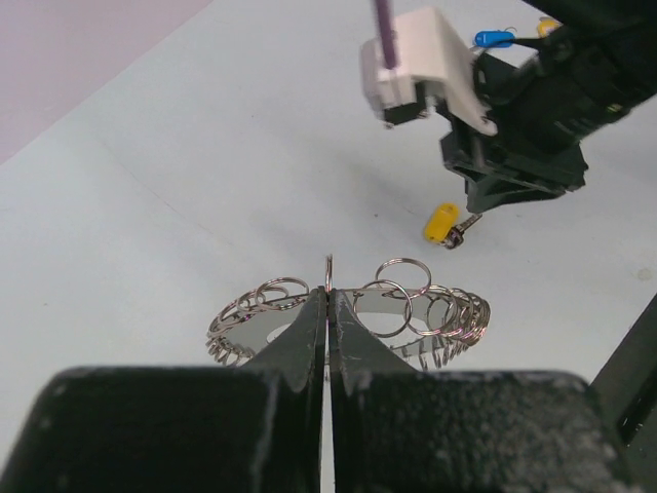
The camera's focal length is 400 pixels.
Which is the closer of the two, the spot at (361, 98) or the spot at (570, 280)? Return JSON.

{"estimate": "spot at (570, 280)"}

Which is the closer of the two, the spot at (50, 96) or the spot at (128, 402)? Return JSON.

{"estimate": "spot at (128, 402)"}

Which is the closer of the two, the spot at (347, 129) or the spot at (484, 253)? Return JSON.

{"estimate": "spot at (484, 253)"}

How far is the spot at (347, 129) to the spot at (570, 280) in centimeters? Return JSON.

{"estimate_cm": 29.2}

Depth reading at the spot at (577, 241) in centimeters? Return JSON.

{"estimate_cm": 39.1}

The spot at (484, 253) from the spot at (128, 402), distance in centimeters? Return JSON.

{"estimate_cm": 40.3}

